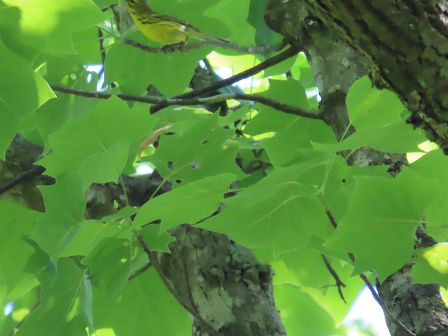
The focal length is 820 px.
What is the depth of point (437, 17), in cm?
57.5
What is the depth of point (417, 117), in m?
0.593
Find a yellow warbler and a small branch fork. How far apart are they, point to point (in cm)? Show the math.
Yellow warbler: at (162, 24), depth ~ 95.7 cm
Small branch fork: at (196, 101), depth ~ 79.9 cm
Offset in the image plane ~ 9.7 cm
Depth offset = 95.7 - 79.9 = 15.8 cm
Distance = sqrt(offset in the image plane**2 + depth offset**2) = sqrt(9.7**2 + 15.8**2) = 18.5 cm
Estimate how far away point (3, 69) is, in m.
0.722
